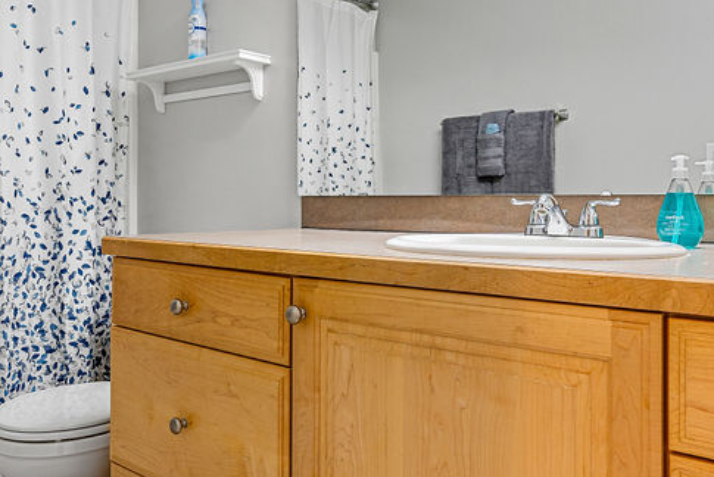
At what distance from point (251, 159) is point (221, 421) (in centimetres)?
102

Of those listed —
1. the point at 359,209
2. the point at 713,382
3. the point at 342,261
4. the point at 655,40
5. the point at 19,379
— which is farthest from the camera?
the point at 19,379

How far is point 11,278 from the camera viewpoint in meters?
2.18

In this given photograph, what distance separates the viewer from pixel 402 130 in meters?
1.75

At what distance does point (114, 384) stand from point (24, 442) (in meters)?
0.37

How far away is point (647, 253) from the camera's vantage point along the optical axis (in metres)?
1.04

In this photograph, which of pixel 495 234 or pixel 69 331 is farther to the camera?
pixel 69 331

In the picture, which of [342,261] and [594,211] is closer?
[342,261]

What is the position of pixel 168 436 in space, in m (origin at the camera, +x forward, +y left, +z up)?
(1.43, 0.38, -0.39)

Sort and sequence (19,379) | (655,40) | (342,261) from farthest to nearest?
(19,379) → (655,40) → (342,261)

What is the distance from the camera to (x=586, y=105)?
4.78 feet

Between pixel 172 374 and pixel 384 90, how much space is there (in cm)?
86

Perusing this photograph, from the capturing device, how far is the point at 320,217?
77.8 inches

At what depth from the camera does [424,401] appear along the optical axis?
1.03 metres

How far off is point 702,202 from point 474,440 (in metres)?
0.70

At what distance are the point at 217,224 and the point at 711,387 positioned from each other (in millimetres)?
1737

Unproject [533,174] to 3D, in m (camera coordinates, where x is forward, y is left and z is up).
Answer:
(1.54, -0.39, 0.14)

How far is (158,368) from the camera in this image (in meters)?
1.45

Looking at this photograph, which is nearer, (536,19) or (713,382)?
(713,382)

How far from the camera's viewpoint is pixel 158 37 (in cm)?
245

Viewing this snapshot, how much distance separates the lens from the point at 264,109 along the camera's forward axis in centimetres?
210

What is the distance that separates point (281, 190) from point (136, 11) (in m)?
0.99

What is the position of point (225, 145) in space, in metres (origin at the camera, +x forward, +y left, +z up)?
(2.23, 0.42, 0.30)
